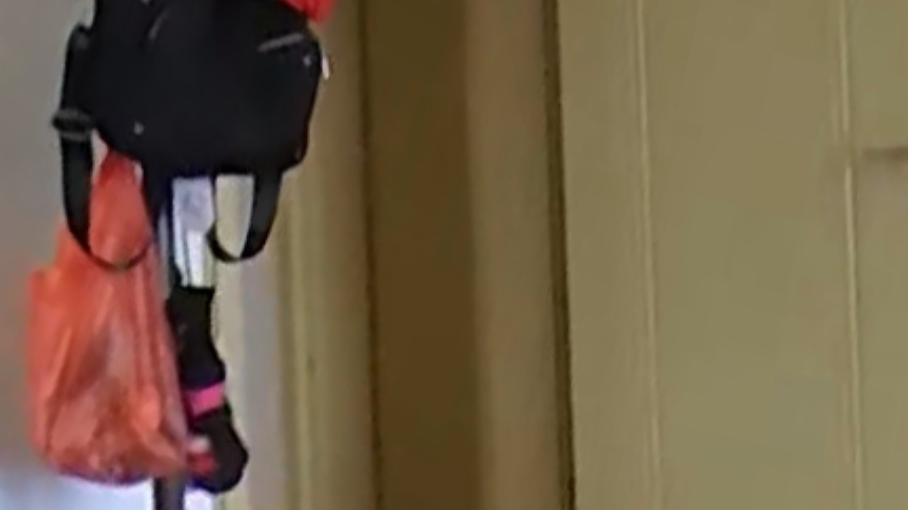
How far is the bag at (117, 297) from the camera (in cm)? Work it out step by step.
Edge pixels: (106, 153), (180, 473)
True span ≈ 36.3 cm
Span in the image = √((180 − 106)² + (473 − 153)²) = 328 px
Focal length ≈ 1330 px
Distance = focal length × true span ÷ span in the image = 1330 × 36.3 ÷ 328 = 147.2 cm
